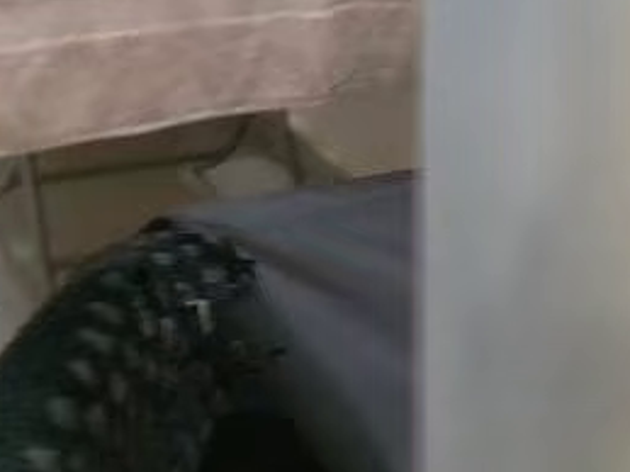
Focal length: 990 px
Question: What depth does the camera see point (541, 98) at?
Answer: About 8.5 cm

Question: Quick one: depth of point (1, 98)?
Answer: About 87.8 cm

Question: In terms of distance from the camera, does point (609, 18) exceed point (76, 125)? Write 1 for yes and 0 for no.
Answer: 0

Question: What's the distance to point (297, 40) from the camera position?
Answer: About 98.9 cm

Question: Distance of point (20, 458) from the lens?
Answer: About 7.0 cm

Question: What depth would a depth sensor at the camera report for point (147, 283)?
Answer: About 8.5 cm

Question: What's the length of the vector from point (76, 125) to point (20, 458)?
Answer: About 88.3 cm

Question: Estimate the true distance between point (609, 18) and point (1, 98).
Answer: About 85.1 cm

